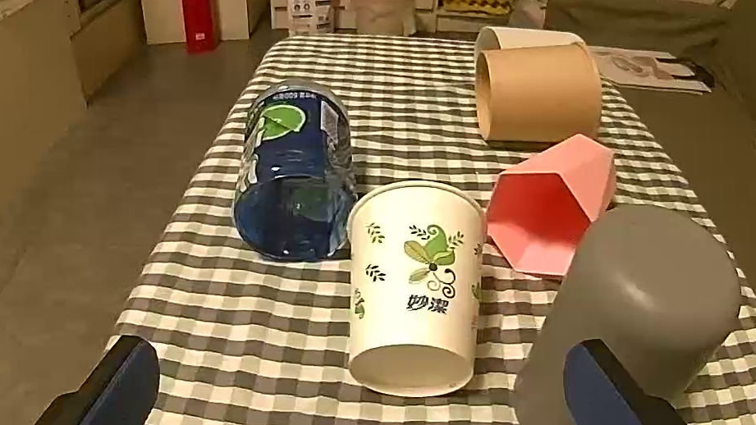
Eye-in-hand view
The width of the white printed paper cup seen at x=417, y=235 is 0.055m.
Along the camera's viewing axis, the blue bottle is 0.264m out.
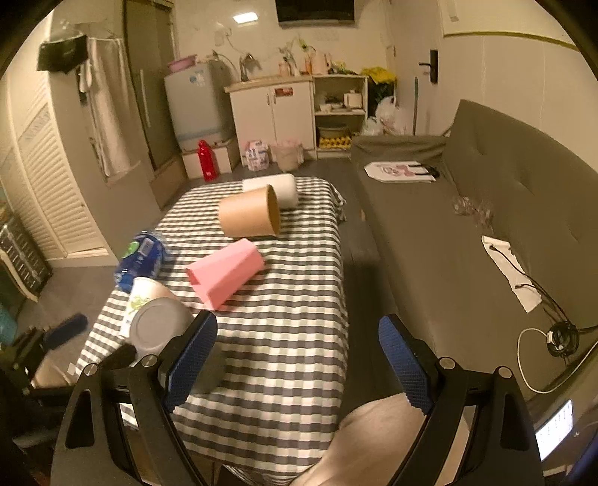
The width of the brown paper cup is 0.073m.
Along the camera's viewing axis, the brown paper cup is 0.347m out.
